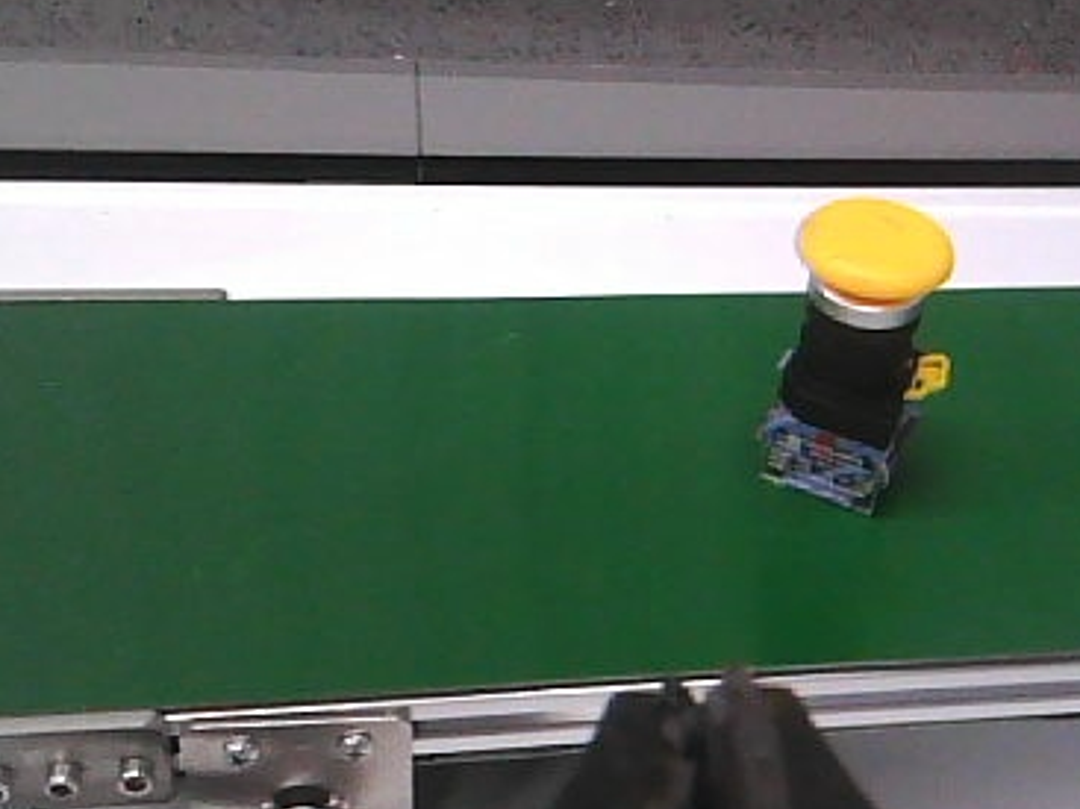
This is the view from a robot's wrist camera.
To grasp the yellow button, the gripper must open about 36 mm.
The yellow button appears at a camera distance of 335 mm.
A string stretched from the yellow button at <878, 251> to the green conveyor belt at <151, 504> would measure 188 mm.
